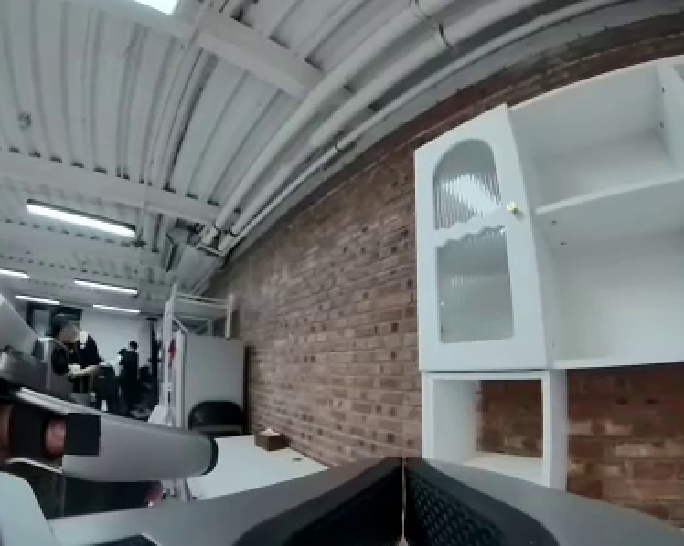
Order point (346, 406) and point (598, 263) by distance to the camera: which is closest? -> point (598, 263)
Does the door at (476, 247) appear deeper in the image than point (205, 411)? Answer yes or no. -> no
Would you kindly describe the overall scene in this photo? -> The photo shows an indoor workspace with a white ribbed ceiling, pipes and strip lights. A white cabinet stands open on the right against a brick wall, and a white table can be seen further back. People in dark clothing are in the background on the left, and parts of the robot appear in the foreground.
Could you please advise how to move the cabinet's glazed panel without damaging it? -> Pull gently by the small knob.
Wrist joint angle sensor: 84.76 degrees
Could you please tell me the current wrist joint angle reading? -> 84.76 degrees
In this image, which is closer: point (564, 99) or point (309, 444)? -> point (564, 99)
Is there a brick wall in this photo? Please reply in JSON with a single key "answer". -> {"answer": "yes"}
